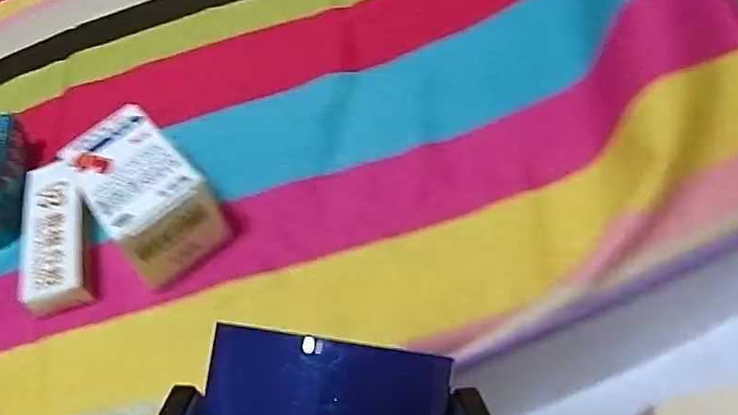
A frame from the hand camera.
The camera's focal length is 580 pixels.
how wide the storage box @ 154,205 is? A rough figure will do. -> The real width of the storage box @ 154,205 is roughly 4 centimetres.
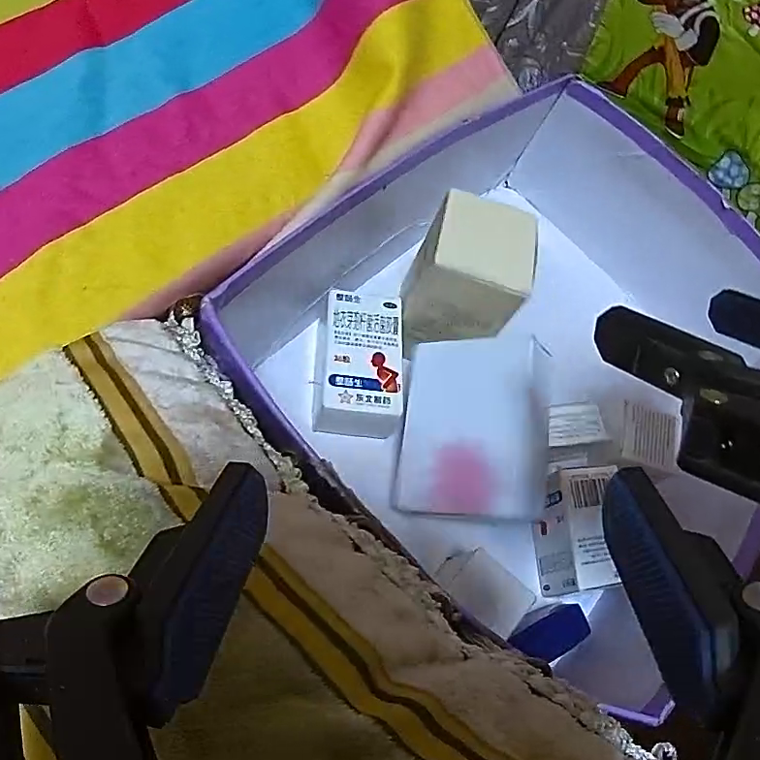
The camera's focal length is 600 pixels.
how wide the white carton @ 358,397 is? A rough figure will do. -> The real width of the white carton @ 358,397 is roughly 4 centimetres.
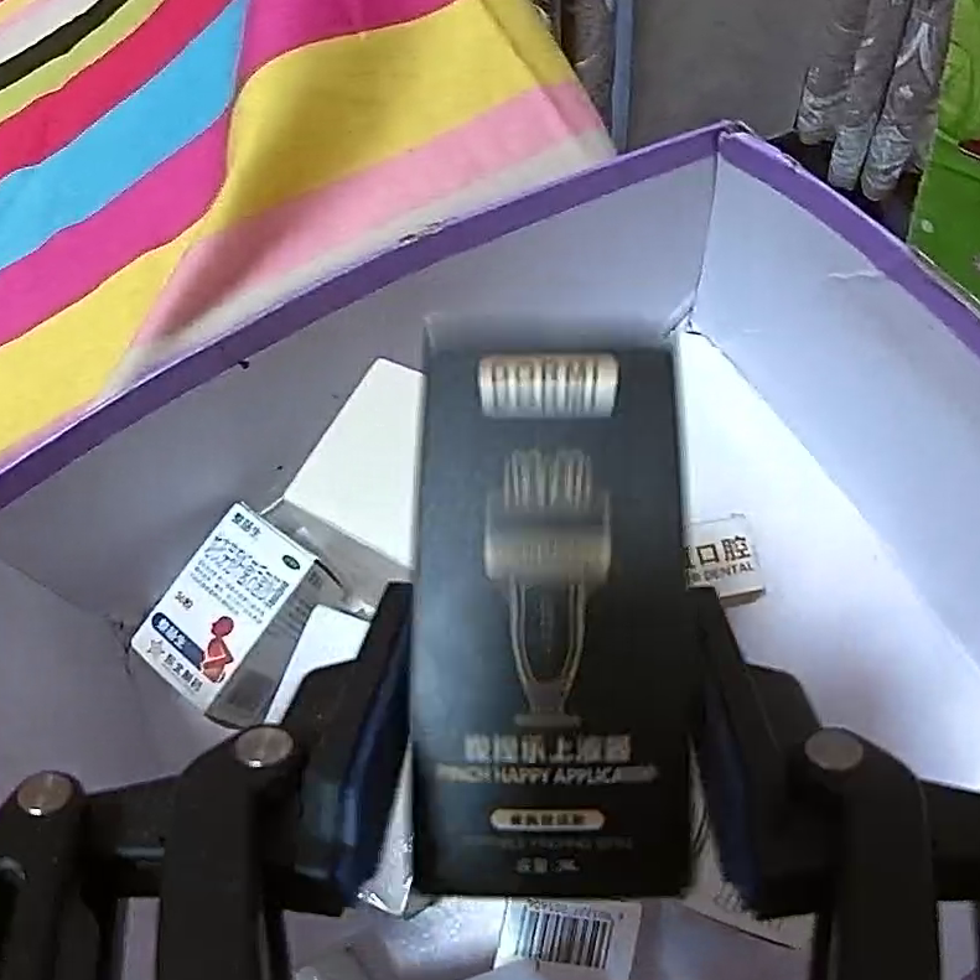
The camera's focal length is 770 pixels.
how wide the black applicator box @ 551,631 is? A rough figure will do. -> The real width of the black applicator box @ 551,631 is roughly 3 centimetres.
